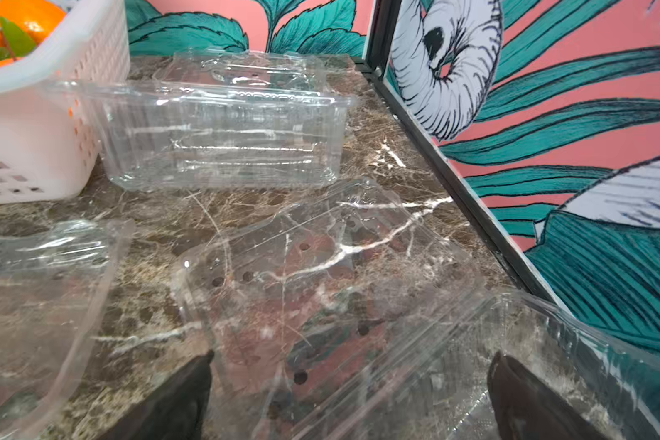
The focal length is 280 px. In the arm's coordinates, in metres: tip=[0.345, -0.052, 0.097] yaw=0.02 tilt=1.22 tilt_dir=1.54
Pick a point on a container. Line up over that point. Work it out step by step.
Container: pixel (33, 283)
Where the gripper would land: (328, 416)
Offset right in the picture ≈ -0.187 m
Offset up in the picture ≈ 0.057 m
Picture right, in the arm's axes = (cos(yaw), sin(yaw)) = (cos(0.02), sin(0.02)) = (1.000, 0.020)
Picture up, in the arm's axes = (-sin(yaw), cos(yaw)) = (-0.020, 1.000)
Move = offset right * picture right + offset up * picture up = -0.187 * (1.000, 0.020) + 0.057 * (-0.020, 1.000) = (-0.188, 0.053) m
Goal = tip + move = (0.345, -0.052) + (-0.188, 0.053) = (0.157, 0.001) m
Length of the move = sqrt((-0.188)^2 + 0.053^2) = 0.195 m
Lined up already (within 0.02 m)? 0.195 >= 0.02, so no
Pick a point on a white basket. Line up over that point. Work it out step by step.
White basket: pixel (25, 144)
Where the gripper would land: (328, 416)
Offset right in the picture ≈ -0.188 m
Offset up in the picture ≈ 0.105 m
Picture right, in the arm's axes = (cos(yaw), sin(yaw)) = (cos(0.02), sin(0.02)) = (1.000, 0.020)
Picture up, in the arm's axes = (-sin(yaw), cos(yaw)) = (-0.020, 1.000)
Move = offset right * picture right + offset up * picture up = -0.188 * (1.000, 0.020) + 0.105 * (-0.020, 1.000) = (-0.190, 0.101) m
Goal = tip + move = (0.345, -0.052) + (-0.190, 0.101) = (0.155, 0.049) m
Length of the move = sqrt((-0.190)^2 + 0.101^2) = 0.215 m
Lined up already (within 0.02 m)? 0.215 >= 0.02, so no
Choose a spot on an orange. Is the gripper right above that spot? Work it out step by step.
Orange: pixel (33, 13)
Where the gripper would land: (328, 416)
Offset right in the picture ≈ -0.286 m
Offset up in the picture ≈ 0.257 m
Picture right, in the arm's axes = (cos(yaw), sin(yaw)) = (cos(0.02), sin(0.02)) = (1.000, 0.020)
Picture up, in the arm's axes = (-sin(yaw), cos(yaw)) = (-0.020, 1.000)
Move = offset right * picture right + offset up * picture up = -0.286 * (1.000, 0.020) + 0.257 * (-0.020, 1.000) = (-0.291, 0.251) m
Goal = tip + move = (0.345, -0.052) + (-0.291, 0.251) = (0.054, 0.199) m
Length of the move = sqrt((-0.291)^2 + 0.251^2) = 0.384 m
Lined up (within 0.02 m)? 0.384 >= 0.02, so no
